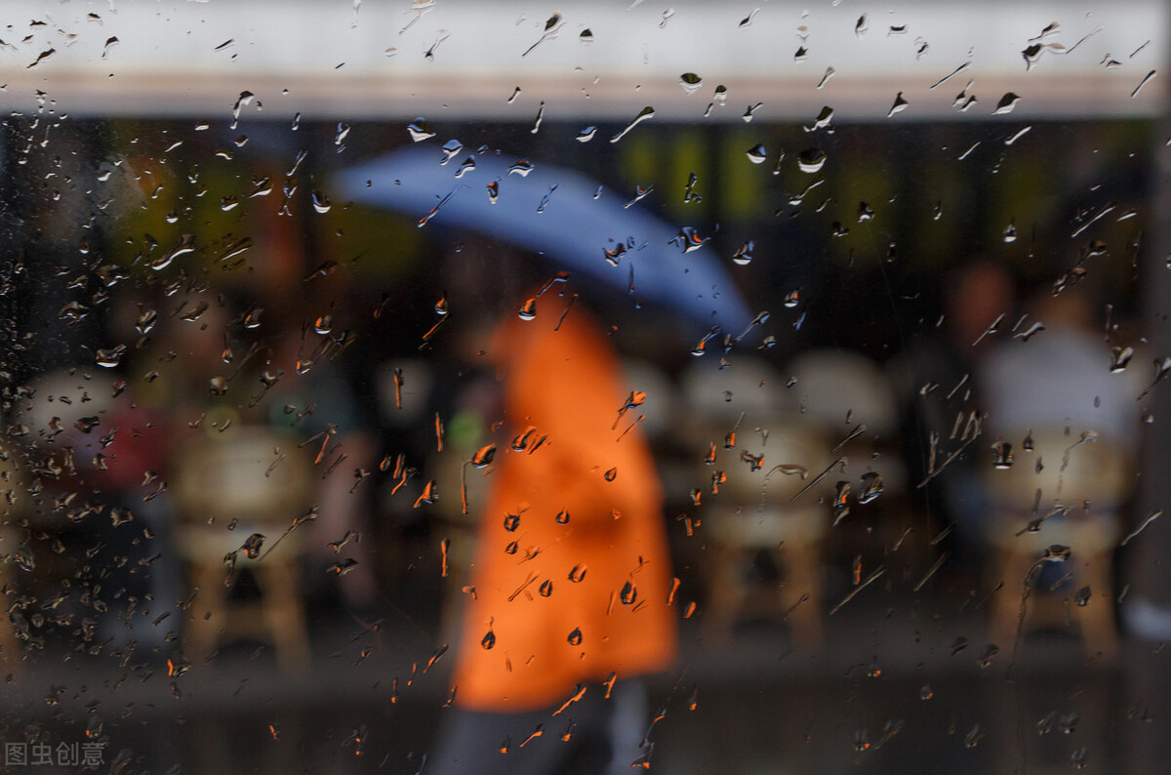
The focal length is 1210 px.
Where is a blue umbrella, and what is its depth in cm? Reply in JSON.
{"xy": [552, 223], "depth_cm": 275.6}
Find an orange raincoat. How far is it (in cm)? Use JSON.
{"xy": [563, 529], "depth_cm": 279.7}
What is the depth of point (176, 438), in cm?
272.0
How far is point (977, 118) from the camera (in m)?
2.796
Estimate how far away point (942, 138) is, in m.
2.794
